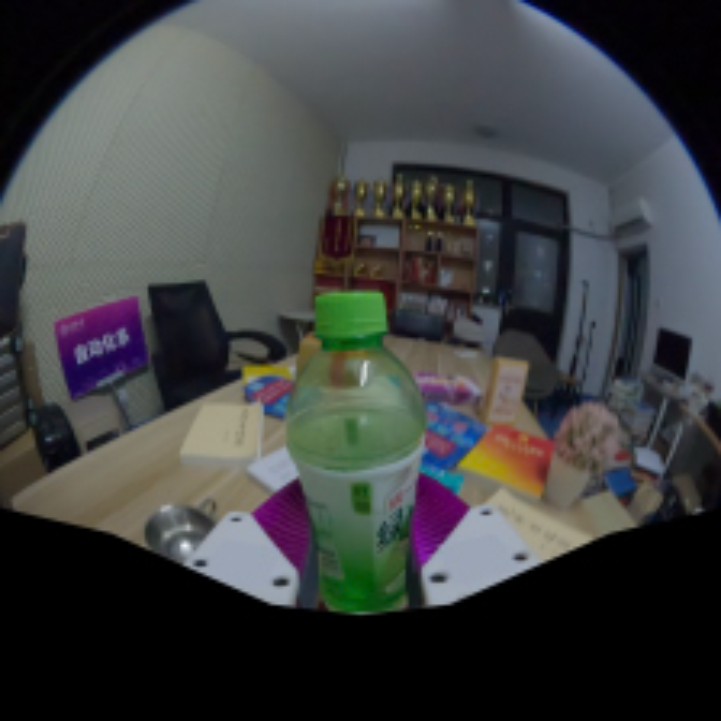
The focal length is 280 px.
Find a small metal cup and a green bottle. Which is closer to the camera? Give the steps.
Small metal cup: pixel (175, 532), depth: about 18.7 cm
Green bottle: pixel (355, 413), depth: about 8.8 cm
Depths: 8.8 < 18.7
Answer: green bottle
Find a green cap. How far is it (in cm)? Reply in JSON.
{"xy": [342, 317], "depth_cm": 9.5}
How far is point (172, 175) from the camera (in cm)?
105.6
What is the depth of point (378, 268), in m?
2.916
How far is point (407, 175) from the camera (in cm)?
277.2
